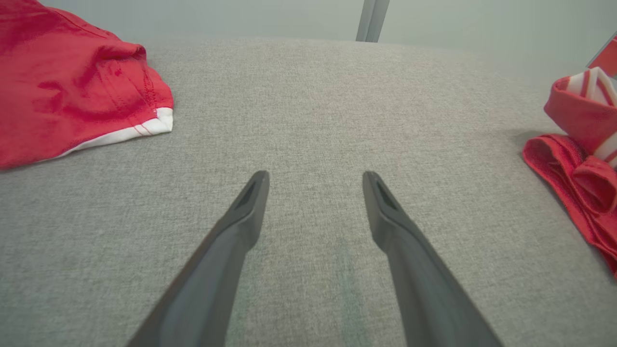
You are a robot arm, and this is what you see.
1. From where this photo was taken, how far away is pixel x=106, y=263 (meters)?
approximately 0.12m
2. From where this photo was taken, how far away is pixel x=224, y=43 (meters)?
approximately 0.30m
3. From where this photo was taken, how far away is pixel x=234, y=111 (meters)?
approximately 0.20m
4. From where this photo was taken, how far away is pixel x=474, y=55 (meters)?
approximately 0.37m
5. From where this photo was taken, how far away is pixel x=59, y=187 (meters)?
approximately 0.14m
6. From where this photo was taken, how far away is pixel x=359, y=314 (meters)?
approximately 0.12m
